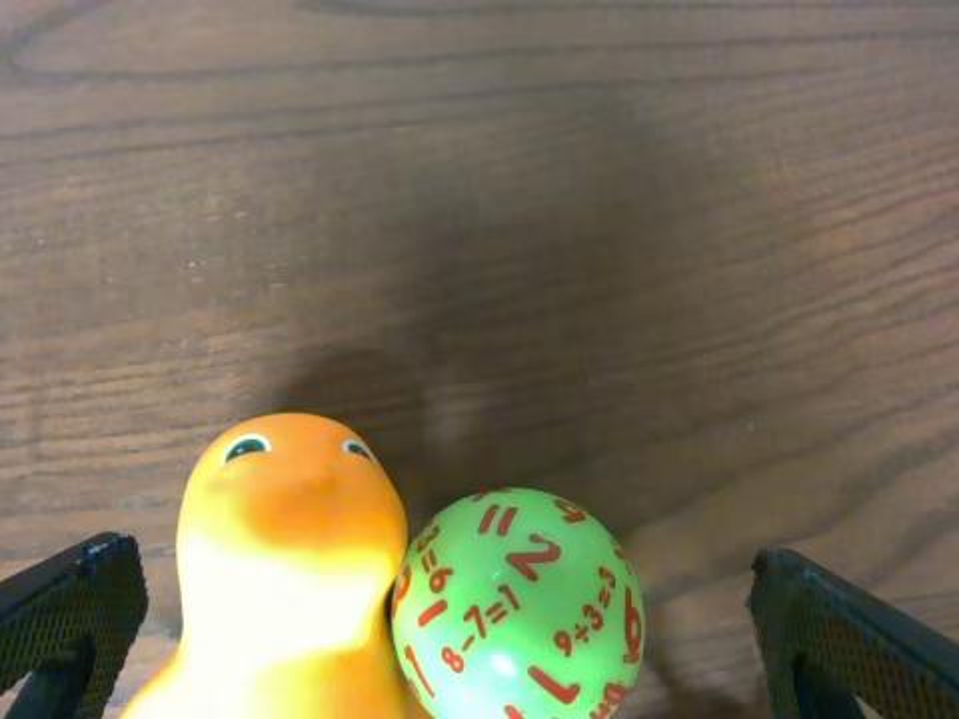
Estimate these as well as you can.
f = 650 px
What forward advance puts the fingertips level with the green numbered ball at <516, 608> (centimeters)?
3.7 cm
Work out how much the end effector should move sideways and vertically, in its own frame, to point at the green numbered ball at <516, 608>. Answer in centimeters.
1.7 cm to the right and 4.1 cm down
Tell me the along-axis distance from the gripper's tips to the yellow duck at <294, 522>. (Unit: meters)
0.051 m
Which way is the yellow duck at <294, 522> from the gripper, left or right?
Left
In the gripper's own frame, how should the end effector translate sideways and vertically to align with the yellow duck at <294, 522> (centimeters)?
3.5 cm to the left and 2.8 cm down
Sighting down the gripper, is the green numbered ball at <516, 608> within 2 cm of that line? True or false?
False
